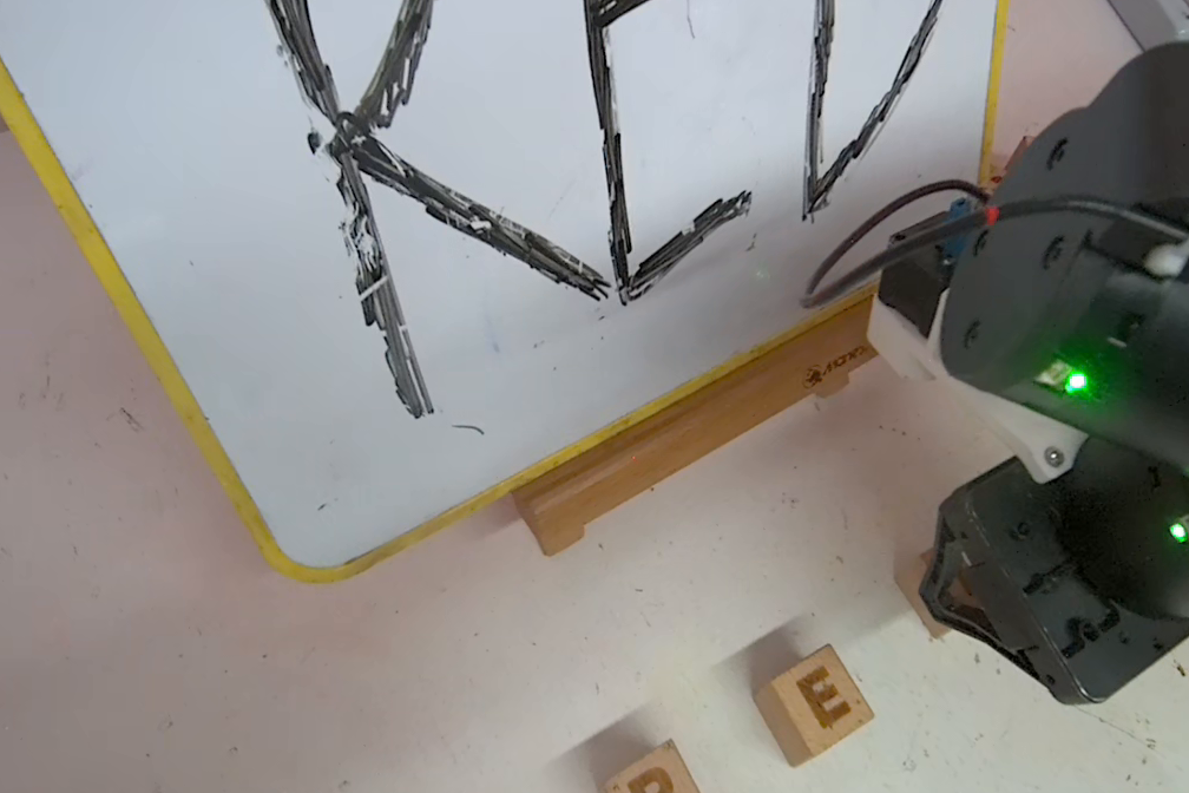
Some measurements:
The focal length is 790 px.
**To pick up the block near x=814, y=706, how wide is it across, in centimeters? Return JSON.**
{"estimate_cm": 3.8}

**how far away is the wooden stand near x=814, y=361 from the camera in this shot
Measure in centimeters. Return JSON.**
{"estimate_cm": 34.9}

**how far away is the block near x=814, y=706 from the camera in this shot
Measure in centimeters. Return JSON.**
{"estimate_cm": 31.1}

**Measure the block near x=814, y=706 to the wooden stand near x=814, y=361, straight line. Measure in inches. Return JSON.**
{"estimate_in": 5.3}

